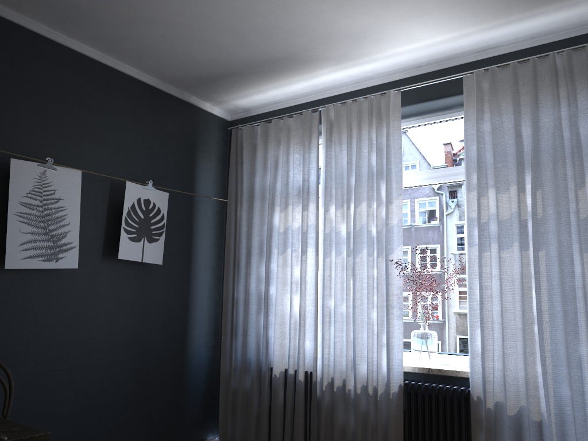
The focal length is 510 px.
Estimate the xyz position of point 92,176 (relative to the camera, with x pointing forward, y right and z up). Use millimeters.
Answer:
(3588, -1422, 367)

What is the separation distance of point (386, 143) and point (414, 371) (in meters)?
1.58

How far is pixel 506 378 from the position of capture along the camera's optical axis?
2965mm

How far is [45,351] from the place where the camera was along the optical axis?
10.6ft

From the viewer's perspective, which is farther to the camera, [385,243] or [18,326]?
[385,243]

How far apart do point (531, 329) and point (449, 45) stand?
1.93 meters

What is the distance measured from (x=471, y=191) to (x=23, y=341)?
116 inches

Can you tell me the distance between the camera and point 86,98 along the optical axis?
359cm

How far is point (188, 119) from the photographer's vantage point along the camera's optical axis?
4.40 metres

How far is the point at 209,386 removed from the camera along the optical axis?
440 cm

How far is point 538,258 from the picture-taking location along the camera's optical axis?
295 cm

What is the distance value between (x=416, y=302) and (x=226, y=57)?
227 cm

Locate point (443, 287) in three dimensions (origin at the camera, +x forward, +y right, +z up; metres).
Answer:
(3.68, 1.08, -0.43)

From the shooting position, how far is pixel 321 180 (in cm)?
394

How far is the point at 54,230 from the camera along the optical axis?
10.6ft

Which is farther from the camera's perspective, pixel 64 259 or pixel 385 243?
pixel 385 243

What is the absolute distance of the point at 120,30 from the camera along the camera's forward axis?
3.37 m

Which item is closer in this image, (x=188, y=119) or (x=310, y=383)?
(x=310, y=383)

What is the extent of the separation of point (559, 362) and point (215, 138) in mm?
3265

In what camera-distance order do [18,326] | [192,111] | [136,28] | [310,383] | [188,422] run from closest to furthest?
[18,326], [136,28], [310,383], [188,422], [192,111]

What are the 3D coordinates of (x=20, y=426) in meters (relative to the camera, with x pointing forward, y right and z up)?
(2.03, -1.09, -0.79)

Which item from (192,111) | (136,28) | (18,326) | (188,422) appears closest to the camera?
(18,326)

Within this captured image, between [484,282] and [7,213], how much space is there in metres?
2.93
